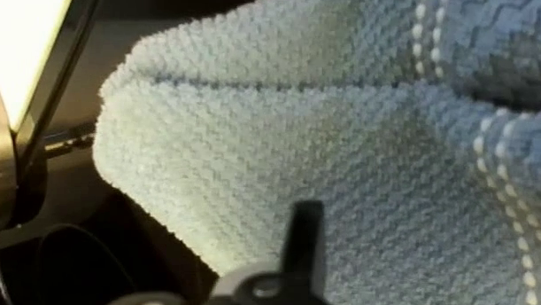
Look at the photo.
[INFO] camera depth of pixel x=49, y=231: 484 mm.
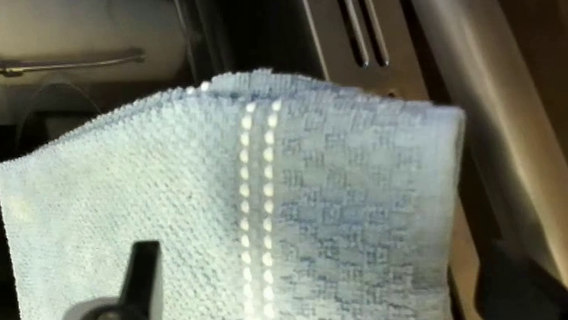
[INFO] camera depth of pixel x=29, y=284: 385 mm.
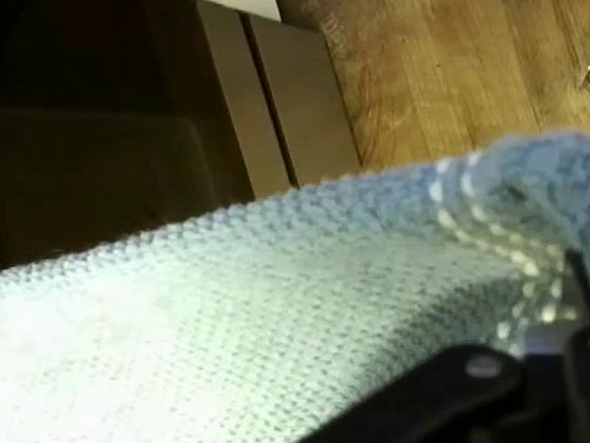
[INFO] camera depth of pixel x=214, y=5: 950 mm.
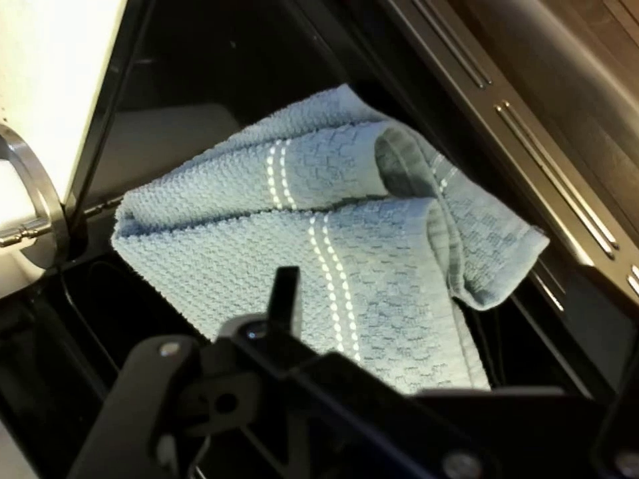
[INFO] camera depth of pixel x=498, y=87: 290 mm.
